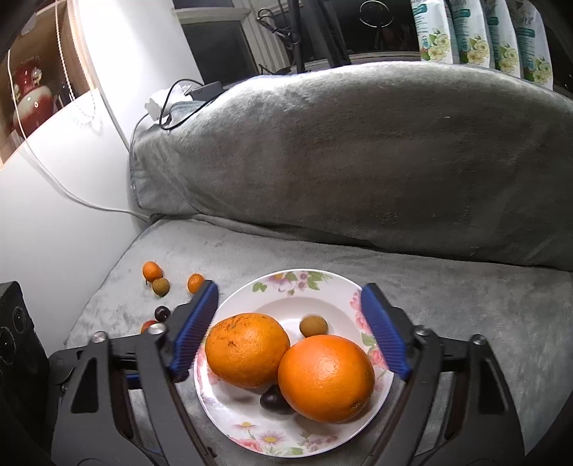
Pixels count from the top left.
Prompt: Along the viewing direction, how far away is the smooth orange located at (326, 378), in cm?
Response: 10.2 cm, roughly.

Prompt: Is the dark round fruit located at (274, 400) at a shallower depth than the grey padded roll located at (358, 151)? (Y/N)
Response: Y.

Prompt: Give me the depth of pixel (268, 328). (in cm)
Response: The depth is 15.7 cm.

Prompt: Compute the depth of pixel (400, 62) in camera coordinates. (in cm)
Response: It's 12.7 cm away.

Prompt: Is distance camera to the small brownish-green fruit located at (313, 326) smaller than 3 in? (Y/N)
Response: N.

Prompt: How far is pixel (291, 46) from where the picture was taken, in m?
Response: Looks like 0.239 m.

